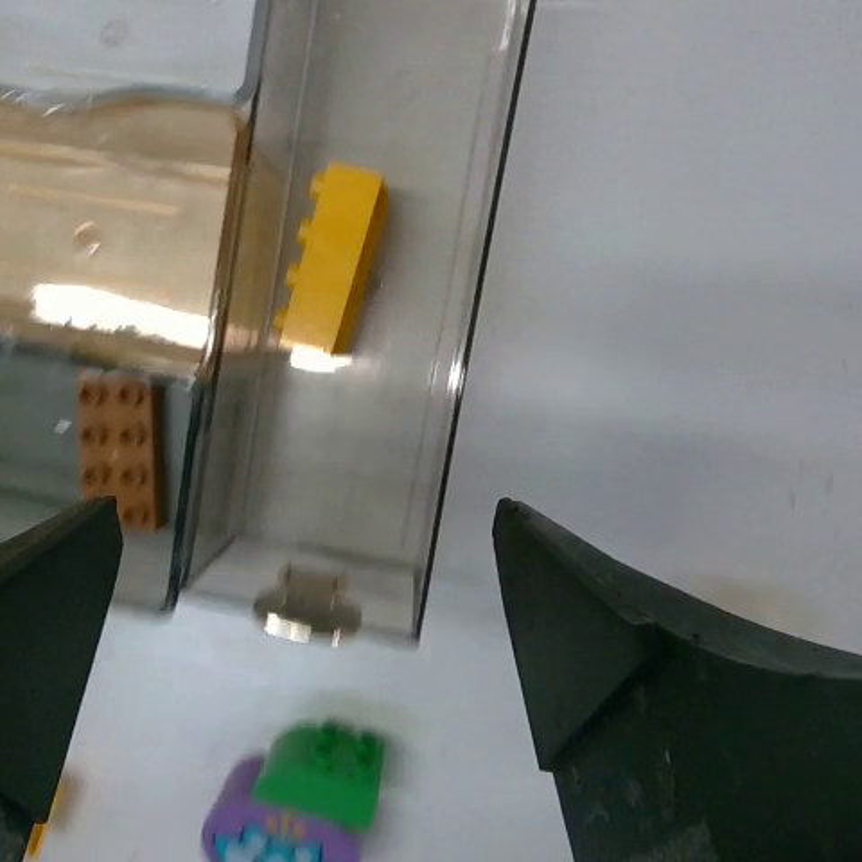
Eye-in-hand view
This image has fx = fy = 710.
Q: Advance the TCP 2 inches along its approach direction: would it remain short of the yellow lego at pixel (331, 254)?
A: Yes
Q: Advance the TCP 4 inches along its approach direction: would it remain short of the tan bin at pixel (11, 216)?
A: Yes
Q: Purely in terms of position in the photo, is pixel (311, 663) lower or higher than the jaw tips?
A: Lower
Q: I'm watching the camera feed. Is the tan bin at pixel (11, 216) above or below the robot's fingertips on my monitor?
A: Above
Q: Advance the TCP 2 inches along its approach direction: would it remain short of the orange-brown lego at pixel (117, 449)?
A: Yes
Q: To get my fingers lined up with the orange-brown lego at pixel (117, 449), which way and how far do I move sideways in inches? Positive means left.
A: 3.2
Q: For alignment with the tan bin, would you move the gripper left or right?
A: left
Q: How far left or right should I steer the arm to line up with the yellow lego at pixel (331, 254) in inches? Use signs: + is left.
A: -0.2
